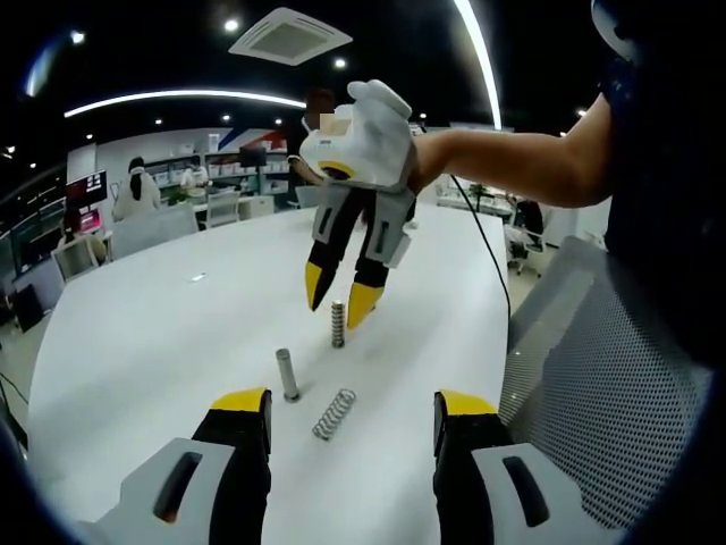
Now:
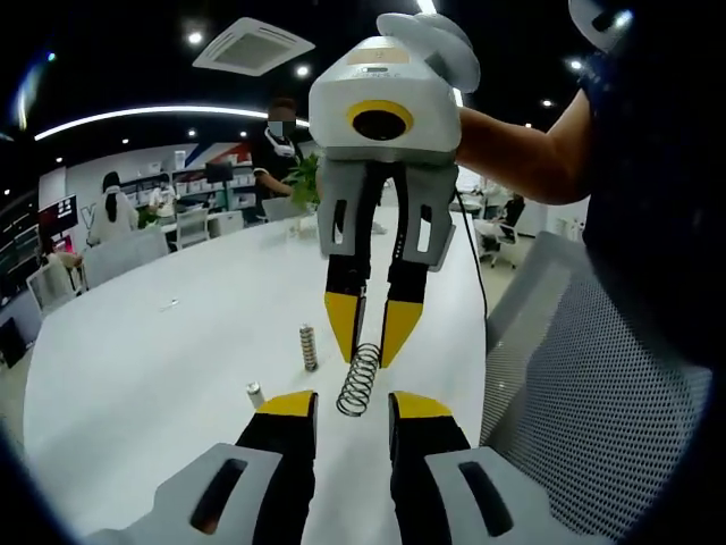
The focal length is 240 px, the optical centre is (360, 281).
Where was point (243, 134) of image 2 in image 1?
[278, 122]
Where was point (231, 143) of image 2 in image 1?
[266, 130]
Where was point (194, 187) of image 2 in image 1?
[227, 170]
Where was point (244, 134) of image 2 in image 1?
[279, 122]
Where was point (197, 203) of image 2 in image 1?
[229, 186]
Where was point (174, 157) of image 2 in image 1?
[207, 139]
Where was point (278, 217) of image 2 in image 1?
[310, 204]
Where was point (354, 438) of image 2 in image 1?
[374, 415]
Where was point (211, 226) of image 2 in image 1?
[242, 209]
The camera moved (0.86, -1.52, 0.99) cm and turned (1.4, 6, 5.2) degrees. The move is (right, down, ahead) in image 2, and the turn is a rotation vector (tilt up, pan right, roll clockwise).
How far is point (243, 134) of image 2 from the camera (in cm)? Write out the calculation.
Match in image 1: (278, 122)
Lens distortion: too large to triangulate
Depth by eye: about 393.9 cm
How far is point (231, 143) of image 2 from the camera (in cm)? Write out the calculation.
Match in image 1: (266, 130)
Lens distortion: too large to triangulate
Depth by eye: about 387.7 cm
